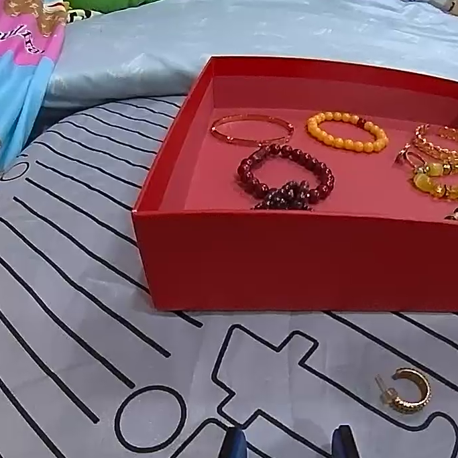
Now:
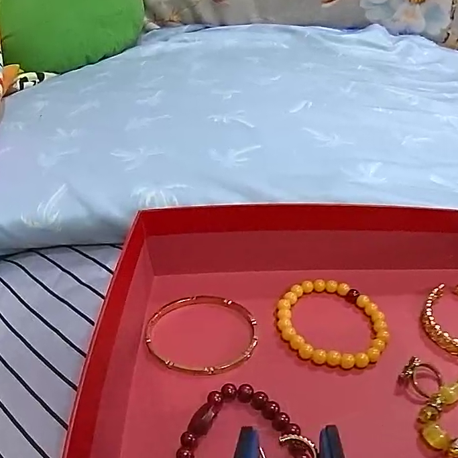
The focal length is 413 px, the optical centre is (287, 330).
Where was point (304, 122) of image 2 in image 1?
[325, 39]
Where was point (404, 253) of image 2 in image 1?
[400, 106]
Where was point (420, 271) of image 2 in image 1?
[411, 122]
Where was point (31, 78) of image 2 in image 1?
[79, 13]
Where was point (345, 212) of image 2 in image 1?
[357, 69]
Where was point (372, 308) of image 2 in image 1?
[375, 128]
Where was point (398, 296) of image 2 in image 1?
[395, 130]
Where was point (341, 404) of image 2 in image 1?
[354, 171]
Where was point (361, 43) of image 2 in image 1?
[373, 5]
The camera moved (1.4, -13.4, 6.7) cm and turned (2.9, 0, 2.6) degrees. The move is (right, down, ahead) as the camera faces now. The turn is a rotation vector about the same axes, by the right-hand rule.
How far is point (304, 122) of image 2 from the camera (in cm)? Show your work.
Match in image 1: (325, 39)
Lens distortion: too large to triangulate
Depth by eye: about 35.7 cm
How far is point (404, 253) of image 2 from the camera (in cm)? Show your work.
Match in image 1: (400, 106)
Lens distortion: too large to triangulate
Depth by eye: about 25.4 cm
